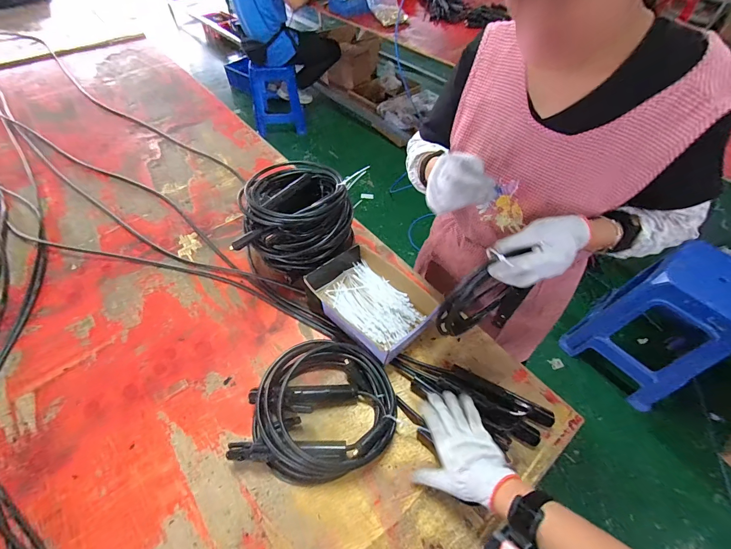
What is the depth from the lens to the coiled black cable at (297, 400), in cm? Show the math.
Opposite edges: (229, 443), (391, 442)
Actual size parallel to the image plane ~ 29.5 cm
Apparent size = sqrt((391 - 229)**2 + (443 - 442)**2) = 162 px
Focal length ~ 330 px
Depth = focal length * actual size / apparent size = 330 * 29.5 / 162 = 60.1 cm
